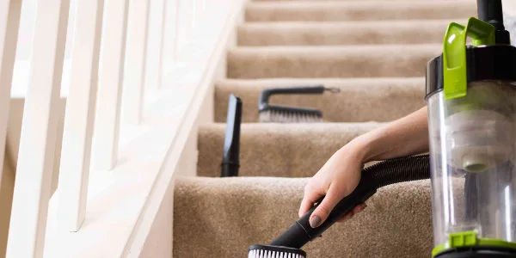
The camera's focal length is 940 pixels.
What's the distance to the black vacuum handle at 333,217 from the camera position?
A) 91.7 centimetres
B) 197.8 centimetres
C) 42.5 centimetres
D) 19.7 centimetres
B)
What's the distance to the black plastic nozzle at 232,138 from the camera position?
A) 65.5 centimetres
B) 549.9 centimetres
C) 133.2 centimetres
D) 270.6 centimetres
D)
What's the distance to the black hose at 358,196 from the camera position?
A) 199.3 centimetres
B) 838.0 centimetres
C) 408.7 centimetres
A)
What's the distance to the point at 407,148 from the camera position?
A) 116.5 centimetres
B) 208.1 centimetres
B)
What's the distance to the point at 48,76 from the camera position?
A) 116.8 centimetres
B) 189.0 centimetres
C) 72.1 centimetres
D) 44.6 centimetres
B)
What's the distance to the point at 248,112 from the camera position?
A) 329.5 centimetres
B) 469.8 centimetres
A)
